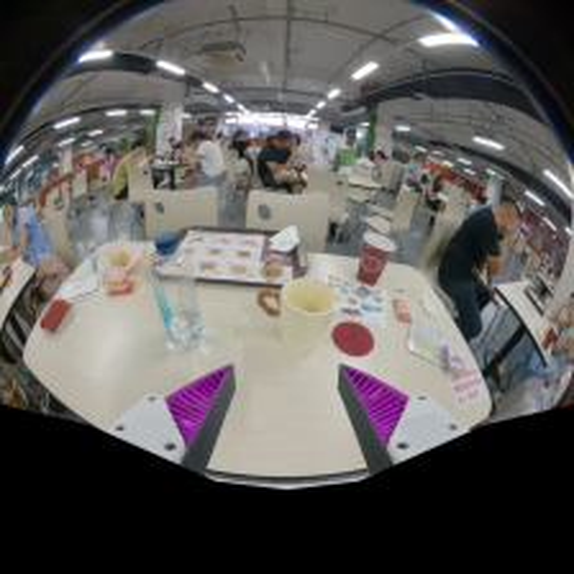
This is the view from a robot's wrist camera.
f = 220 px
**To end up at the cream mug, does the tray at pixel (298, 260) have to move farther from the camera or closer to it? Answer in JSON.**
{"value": "closer"}

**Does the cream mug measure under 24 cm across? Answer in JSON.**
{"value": true}

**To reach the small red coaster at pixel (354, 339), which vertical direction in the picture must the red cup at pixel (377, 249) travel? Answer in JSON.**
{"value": "down"}

